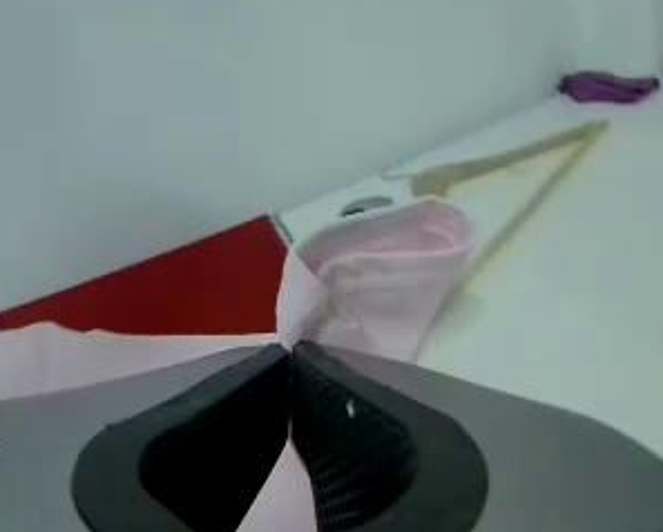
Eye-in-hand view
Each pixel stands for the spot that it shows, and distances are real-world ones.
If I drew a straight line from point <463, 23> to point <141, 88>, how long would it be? 0.502 meters
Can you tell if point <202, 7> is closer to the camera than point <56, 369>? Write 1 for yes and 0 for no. 0
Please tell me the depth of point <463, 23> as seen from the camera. 0.438 meters
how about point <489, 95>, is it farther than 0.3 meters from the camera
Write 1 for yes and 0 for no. 1
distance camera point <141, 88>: 0.343 meters
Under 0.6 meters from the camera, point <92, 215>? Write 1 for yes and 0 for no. 1
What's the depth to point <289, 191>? 0.467 meters
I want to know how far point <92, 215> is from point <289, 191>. 0.283 meters
